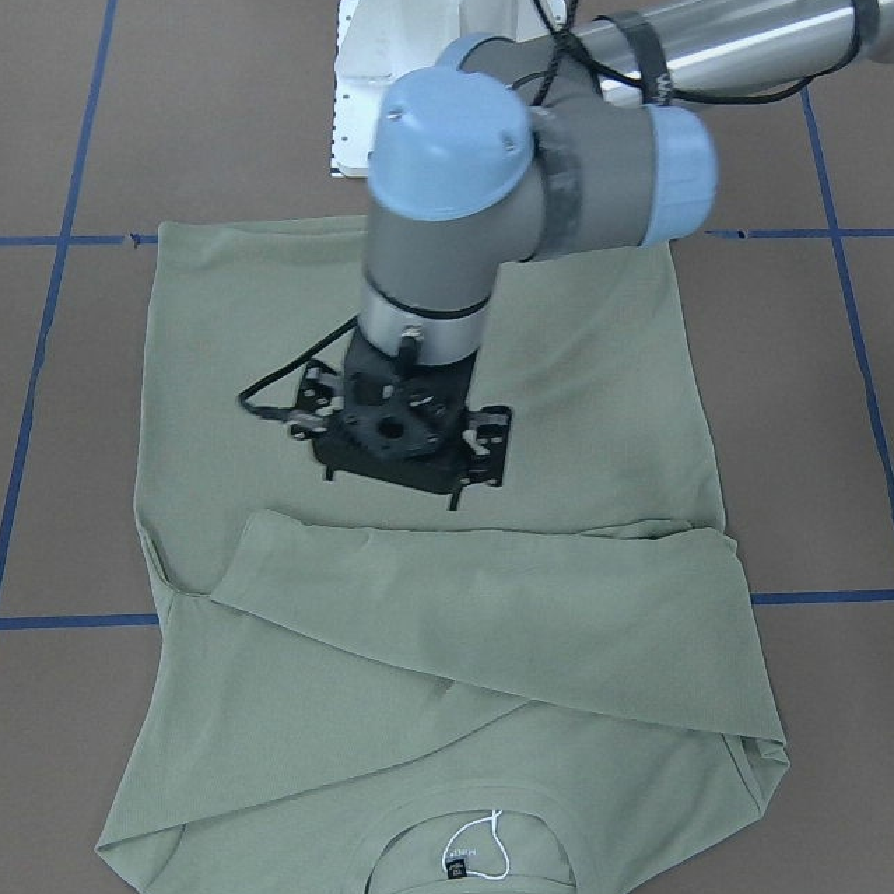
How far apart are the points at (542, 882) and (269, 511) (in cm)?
38.0
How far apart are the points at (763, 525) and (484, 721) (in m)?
0.307
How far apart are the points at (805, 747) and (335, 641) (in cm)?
39.9
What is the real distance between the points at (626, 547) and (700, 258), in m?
0.351
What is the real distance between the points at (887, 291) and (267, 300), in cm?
63.3
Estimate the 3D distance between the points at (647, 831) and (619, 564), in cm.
21.6
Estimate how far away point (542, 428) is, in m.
0.909
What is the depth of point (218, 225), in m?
0.985
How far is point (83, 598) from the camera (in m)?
0.820
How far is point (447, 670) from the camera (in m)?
0.793
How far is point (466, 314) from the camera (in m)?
0.530
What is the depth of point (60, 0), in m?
1.119
